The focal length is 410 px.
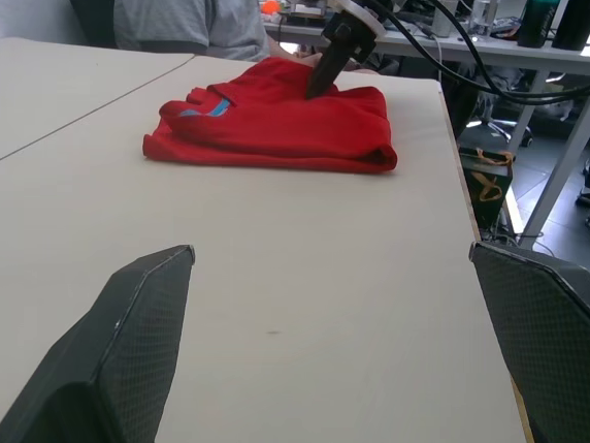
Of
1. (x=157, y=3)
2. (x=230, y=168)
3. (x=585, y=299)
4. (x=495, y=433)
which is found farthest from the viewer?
(x=157, y=3)

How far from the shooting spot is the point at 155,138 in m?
0.35

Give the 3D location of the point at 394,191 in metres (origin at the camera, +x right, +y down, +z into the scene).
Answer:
(0.080, -0.024, 0.330)

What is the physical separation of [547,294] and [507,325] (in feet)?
0.05

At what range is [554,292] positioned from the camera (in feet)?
0.23

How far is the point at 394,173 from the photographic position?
1.175 ft

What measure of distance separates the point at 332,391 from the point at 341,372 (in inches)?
0.43

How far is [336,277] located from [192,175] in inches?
6.35

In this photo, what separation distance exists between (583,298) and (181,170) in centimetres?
30.8

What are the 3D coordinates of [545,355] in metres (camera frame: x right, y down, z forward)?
(0.045, 0.024, 0.074)

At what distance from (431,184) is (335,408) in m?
0.23

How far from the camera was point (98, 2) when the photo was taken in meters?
0.87

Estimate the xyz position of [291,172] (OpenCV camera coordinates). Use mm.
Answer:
(-4, -41, 344)

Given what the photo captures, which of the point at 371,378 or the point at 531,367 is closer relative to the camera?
the point at 531,367

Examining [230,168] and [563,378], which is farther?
[230,168]

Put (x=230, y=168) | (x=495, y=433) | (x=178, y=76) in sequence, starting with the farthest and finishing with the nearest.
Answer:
(x=178, y=76)
(x=230, y=168)
(x=495, y=433)

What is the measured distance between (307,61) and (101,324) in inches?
19.08

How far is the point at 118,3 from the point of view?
2.827 ft

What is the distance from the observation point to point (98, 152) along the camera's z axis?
0.35 m

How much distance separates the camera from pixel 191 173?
331mm

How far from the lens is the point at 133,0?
84.9 centimetres

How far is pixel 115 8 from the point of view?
0.87 meters

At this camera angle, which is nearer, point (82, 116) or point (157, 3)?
point (82, 116)
